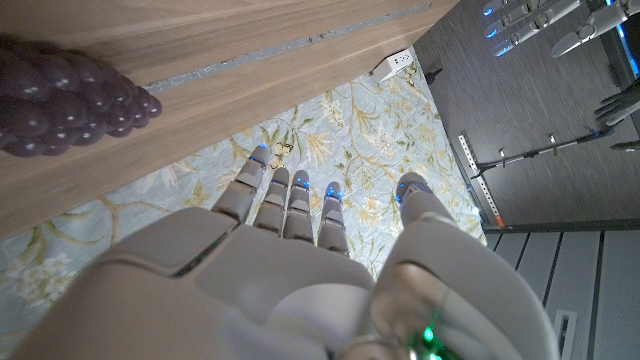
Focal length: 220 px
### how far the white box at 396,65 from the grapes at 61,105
78.5 cm

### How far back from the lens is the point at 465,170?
207.5 cm

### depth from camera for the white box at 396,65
73.1 cm

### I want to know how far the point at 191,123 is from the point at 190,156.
14.1 cm

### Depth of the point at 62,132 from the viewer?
13.9 cm

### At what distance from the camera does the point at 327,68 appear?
49.2 cm

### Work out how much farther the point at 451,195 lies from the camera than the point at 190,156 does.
46.1 cm

